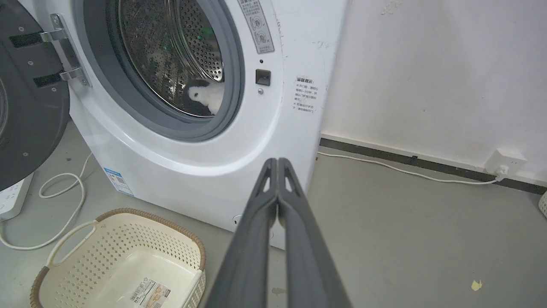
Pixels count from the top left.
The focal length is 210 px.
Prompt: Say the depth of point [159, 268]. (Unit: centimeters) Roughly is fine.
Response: 55

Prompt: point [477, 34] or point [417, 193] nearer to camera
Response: point [477, 34]

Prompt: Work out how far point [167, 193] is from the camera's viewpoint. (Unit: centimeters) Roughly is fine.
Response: 58

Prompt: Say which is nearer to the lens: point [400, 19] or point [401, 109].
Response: point [400, 19]

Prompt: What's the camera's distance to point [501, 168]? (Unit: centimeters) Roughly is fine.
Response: 77

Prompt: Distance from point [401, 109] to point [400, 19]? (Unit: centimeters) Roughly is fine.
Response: 28

